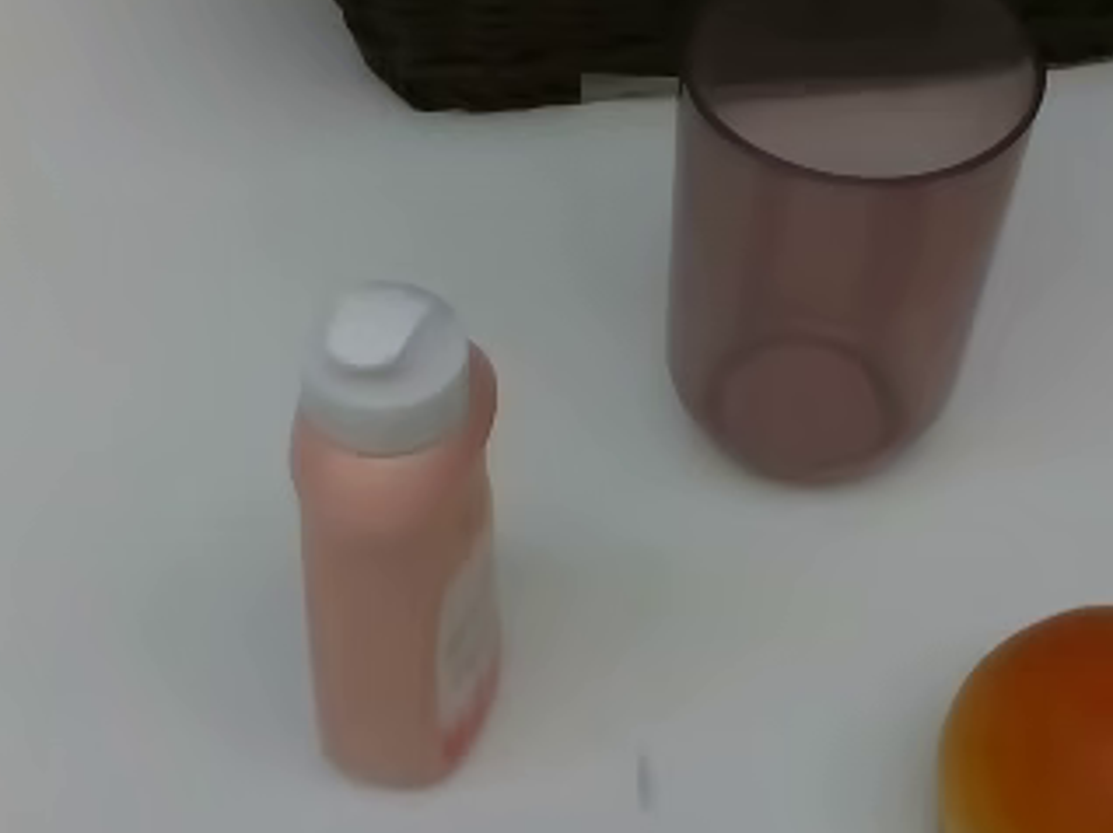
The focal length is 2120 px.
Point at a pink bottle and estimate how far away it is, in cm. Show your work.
Location: (393, 551)
Edge pixels: (303, 538), (492, 535)
Span in pixels = √((492 − 303)² + (538 − 535)²) = 189 px
Real span ≈ 3.4 cm
Depth = focal length × real span / span in pixels = 2120 × 3.4 / 189 = 38.1 cm
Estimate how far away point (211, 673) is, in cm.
43.3
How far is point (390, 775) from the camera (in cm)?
41.3
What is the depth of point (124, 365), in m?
0.481
